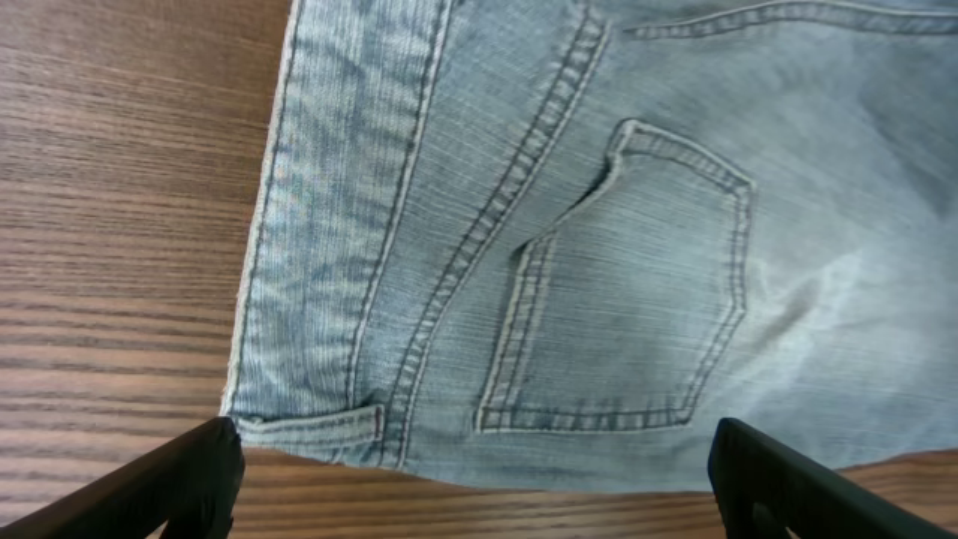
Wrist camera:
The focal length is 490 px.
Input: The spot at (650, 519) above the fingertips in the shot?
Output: no
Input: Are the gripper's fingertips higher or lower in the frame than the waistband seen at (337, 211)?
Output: lower
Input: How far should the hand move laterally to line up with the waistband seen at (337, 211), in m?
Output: left: 0.040 m
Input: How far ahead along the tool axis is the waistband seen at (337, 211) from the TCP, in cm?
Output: approximately 6.3 cm
